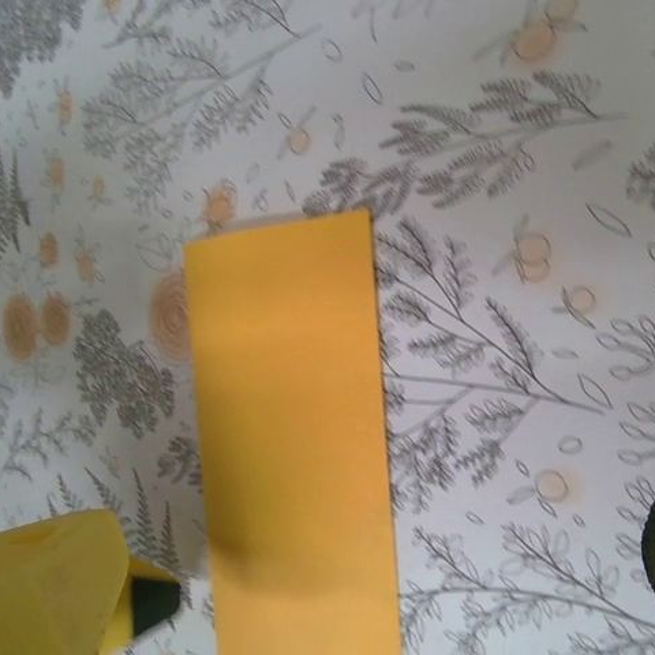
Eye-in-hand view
Along the approach direction, how far is the paper @ column 294, row 437 past the fingertips (cm)? Round it.
Approx. 10 cm.

Left or right: which way must the jaws travel to line up with the paper @ column 294, row 437?
My answer: left.

